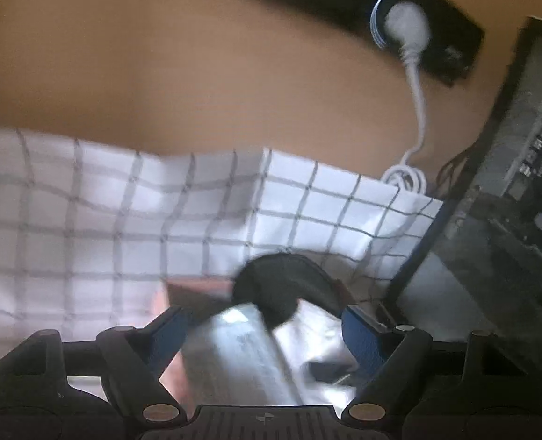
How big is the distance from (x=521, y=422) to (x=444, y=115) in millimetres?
375

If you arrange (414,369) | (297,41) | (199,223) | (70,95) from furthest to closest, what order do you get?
(199,223) → (297,41) → (70,95) → (414,369)

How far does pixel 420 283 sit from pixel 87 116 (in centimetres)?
39.5

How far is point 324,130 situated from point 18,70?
29.2 cm

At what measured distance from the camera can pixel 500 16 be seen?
11.53 inches

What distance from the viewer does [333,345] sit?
27.4 centimetres

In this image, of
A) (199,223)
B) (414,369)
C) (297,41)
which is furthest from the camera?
(199,223)

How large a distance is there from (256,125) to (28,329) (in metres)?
0.279

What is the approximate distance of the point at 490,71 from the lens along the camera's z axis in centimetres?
33.2

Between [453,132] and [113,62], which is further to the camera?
[453,132]

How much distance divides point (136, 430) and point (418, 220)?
390mm

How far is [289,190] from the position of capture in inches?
13.79

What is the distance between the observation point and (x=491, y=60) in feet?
1.062

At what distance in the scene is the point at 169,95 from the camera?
274 millimetres

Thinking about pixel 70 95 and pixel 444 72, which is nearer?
pixel 70 95

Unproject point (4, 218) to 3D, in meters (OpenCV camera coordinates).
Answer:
(-0.225, -0.003, 0.234)

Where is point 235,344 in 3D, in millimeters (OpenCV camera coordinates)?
(-28, 100, 269)

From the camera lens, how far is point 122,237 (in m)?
0.302

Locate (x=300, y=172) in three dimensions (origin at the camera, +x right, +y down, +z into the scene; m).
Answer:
(0.029, -0.047, 0.343)

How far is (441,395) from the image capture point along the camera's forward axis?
60 mm

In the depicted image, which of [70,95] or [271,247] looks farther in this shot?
[271,247]

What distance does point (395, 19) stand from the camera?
0.241 m

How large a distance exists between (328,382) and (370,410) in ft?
0.700
